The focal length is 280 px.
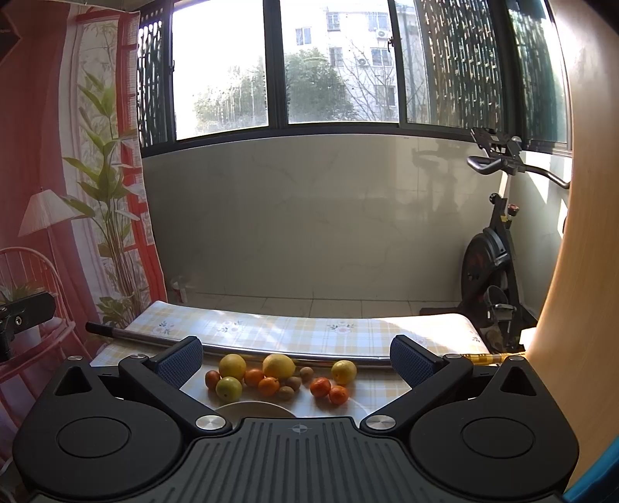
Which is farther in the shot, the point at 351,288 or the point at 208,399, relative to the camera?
the point at 351,288

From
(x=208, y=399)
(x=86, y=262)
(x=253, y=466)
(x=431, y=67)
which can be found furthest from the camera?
(x=431, y=67)

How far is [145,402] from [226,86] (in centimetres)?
194.2

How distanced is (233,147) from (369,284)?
1.14m

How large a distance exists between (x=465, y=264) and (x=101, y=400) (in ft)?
5.40

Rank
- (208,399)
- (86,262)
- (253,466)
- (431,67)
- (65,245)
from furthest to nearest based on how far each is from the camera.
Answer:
(431,67), (86,262), (65,245), (208,399), (253,466)

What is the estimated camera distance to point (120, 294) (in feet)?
3.38

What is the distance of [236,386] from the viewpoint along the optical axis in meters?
0.48

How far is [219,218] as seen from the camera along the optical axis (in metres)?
1.73

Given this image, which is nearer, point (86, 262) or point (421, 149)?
point (86, 262)

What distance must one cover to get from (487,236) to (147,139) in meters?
2.22

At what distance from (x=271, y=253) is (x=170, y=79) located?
142.2 cm

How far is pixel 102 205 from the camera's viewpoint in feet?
2.97

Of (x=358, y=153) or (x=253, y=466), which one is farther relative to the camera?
(x=358, y=153)

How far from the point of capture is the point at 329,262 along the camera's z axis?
1702 millimetres

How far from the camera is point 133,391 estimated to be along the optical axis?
7.1cm

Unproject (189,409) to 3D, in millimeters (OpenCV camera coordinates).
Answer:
(-26, 34, 61)

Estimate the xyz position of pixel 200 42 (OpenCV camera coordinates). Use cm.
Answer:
(-64.6, -153.0, 141.0)

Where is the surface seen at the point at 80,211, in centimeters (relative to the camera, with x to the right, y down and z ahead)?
(-77.7, -21.3, 81.2)

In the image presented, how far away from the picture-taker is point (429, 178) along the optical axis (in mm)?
1408

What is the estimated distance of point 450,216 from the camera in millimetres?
1458

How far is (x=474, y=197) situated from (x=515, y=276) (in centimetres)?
66.1

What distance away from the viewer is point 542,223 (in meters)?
0.98
